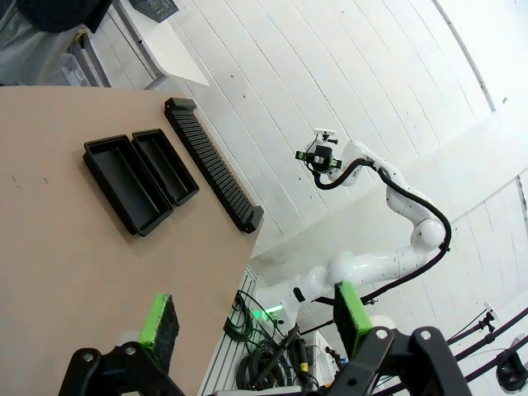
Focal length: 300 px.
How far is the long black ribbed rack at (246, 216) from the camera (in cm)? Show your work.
Real size: about 47.0 cm
Opposite edges: (173, 98), (256, 228)
Size in pixels = sqrt((256 - 173)^2 + (228 - 98)^2) = 154 px
Distance = focal length * real size / size in pixels = 300 * 47.0 / 154 = 91.6 cm
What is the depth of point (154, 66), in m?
1.06
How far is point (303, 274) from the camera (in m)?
1.03
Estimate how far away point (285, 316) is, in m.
1.02
